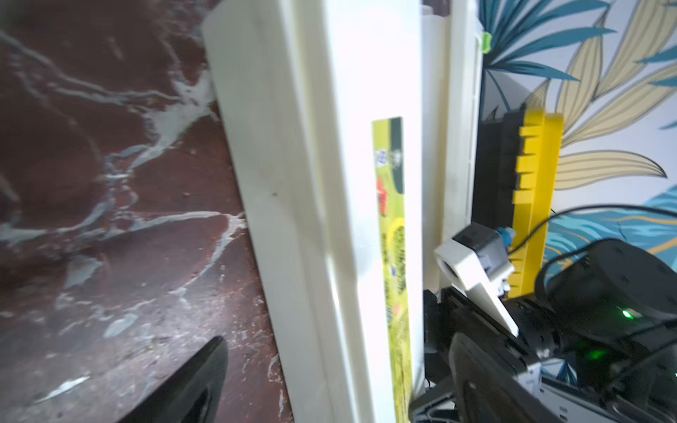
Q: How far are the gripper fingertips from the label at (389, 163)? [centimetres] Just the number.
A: 8.1
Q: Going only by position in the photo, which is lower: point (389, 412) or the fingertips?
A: point (389, 412)
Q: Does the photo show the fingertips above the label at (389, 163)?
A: no
